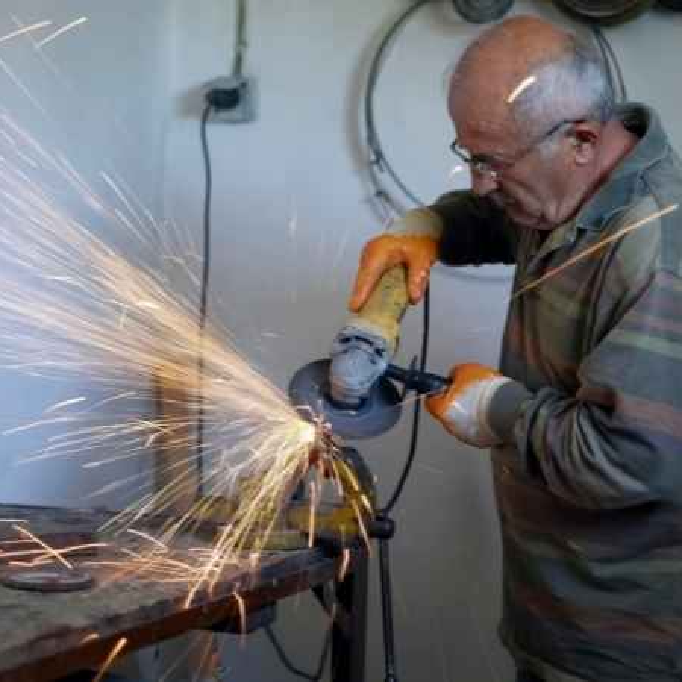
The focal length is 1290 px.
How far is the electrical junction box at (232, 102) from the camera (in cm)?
331.4
